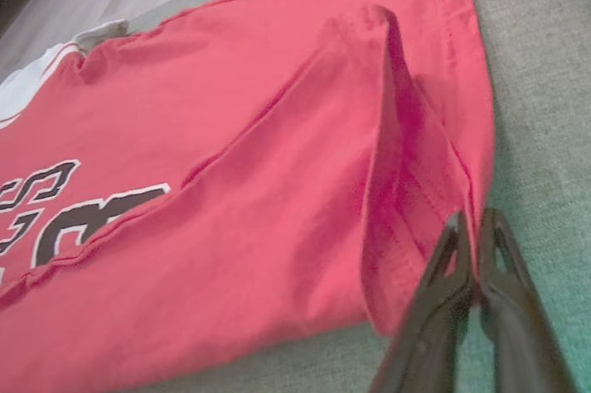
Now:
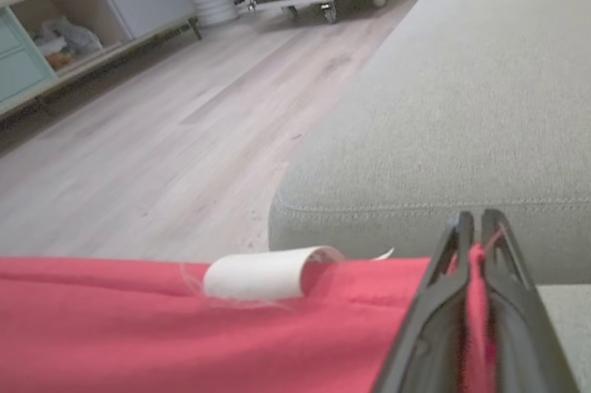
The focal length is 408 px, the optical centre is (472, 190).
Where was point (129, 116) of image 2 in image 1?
[46, 32]
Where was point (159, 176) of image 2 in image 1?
hidden
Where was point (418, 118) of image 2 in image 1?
out of view
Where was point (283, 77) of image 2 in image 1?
out of view
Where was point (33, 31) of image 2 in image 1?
out of view
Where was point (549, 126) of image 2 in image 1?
out of view
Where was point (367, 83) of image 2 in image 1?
out of view
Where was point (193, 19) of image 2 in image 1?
out of view
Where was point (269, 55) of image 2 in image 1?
out of view
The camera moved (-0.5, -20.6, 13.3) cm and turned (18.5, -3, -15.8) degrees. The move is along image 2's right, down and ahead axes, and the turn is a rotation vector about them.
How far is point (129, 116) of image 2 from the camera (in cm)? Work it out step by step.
Same point in image 1: (46, 32)
Lens distortion: too large to triangulate
Depth ≈ 164.9 cm
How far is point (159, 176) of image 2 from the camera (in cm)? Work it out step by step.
Same point in image 1: hidden, so can't triangulate
Depth ≈ 120.1 cm
